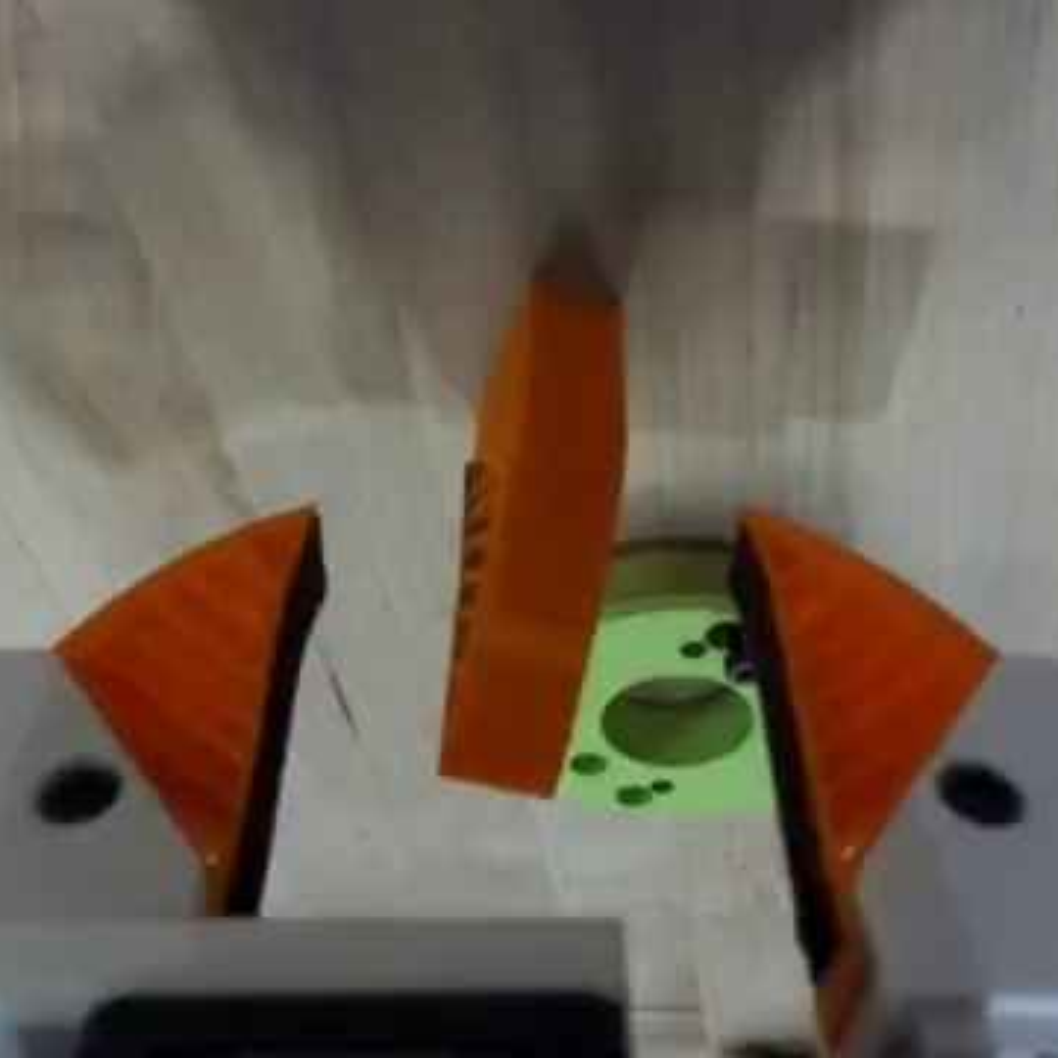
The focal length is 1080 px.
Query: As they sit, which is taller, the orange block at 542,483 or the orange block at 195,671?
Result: The orange block at 195,671.
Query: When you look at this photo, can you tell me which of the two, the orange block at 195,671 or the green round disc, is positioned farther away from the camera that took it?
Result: The green round disc.
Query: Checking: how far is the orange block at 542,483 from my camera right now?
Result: 17.6 centimetres.
